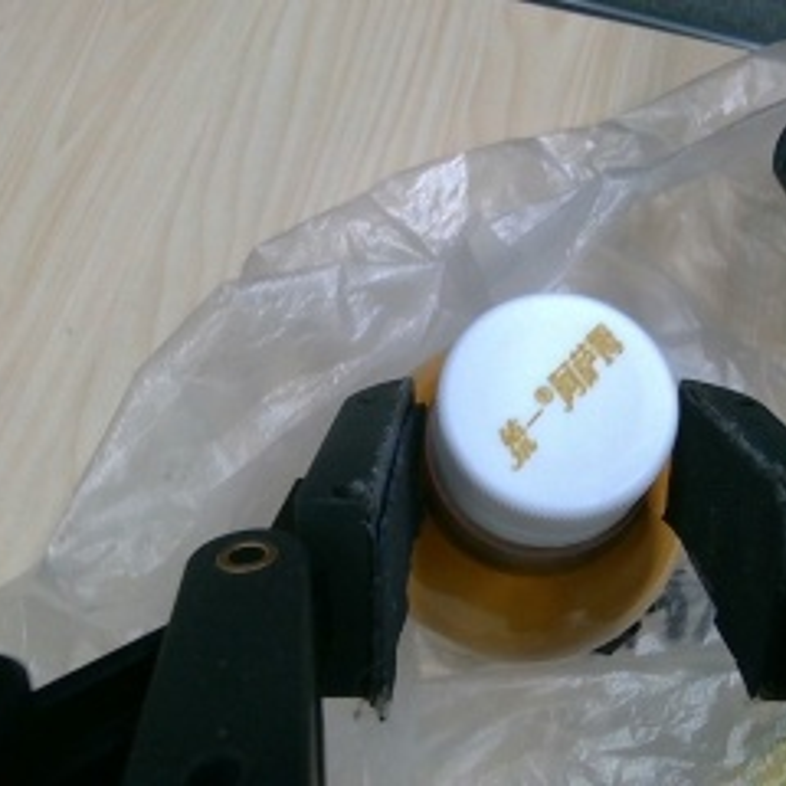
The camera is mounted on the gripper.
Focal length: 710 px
Set the gripper width for the white cap at [551, 420]: how wide is it? (in m)

0.026 m

At what distance from the camera does the white cap at [551, 420] appear? (in m)

0.078 m

